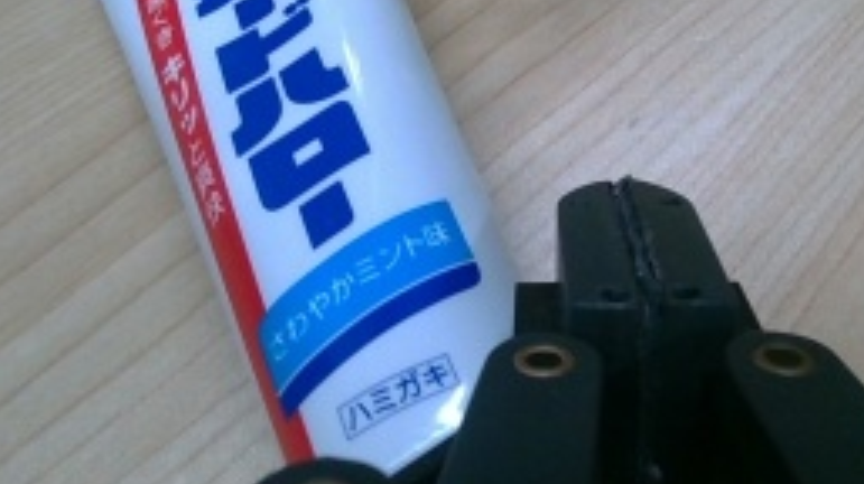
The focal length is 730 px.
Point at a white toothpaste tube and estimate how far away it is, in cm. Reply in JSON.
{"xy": [297, 186], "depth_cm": 11.2}
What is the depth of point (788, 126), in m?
0.144
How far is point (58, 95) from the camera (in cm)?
14.7
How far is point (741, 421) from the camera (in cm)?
6.8
